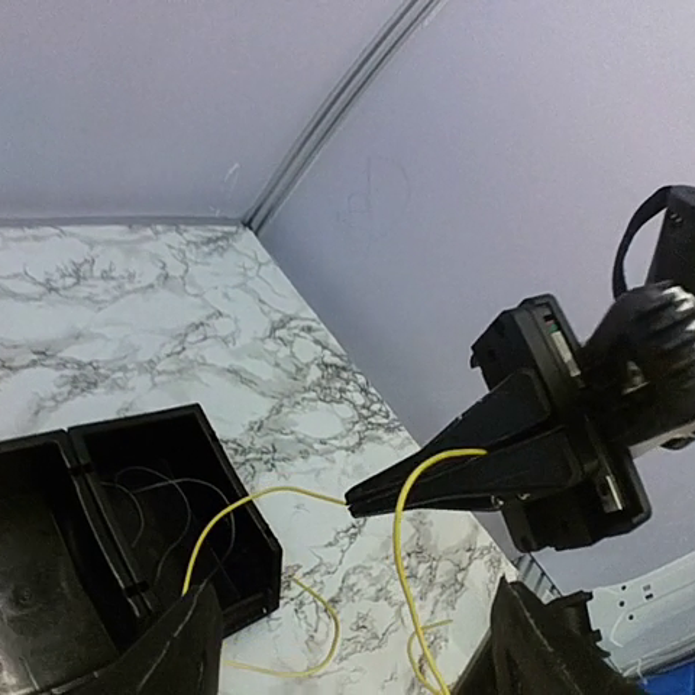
Q: Is the gripper going to be short of the black tray seen at 174,442 even after moving 6 inches in the direction it points?
A: Yep
Q: Please say if the black tray seen at 174,442 is on the left or right of the tool.
A: Left
